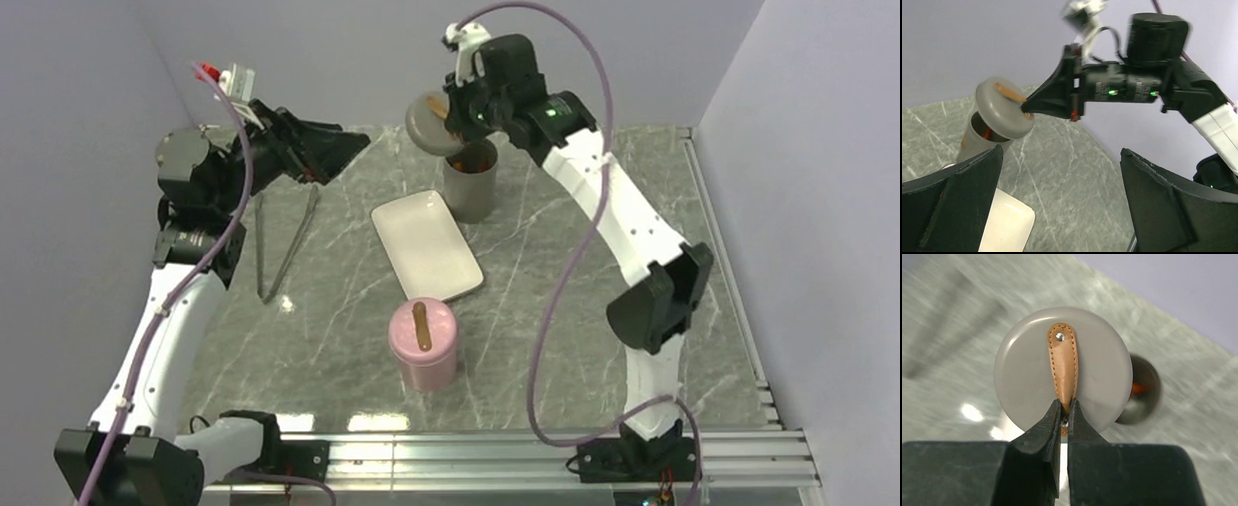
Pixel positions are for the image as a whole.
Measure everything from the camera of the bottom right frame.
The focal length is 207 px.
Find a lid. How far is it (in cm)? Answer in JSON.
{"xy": [1022, 375], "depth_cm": 15.1}
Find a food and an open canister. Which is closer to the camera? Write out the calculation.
Food: pixel (1136, 388), depth ≈ 37.5 cm
Open canister: pixel (1148, 398), depth ≈ 33.6 cm
Compare the depths: 33.6 < 37.5
Closer: open canister
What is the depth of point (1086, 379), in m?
0.15
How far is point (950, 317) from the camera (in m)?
0.50
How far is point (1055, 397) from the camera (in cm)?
15.2
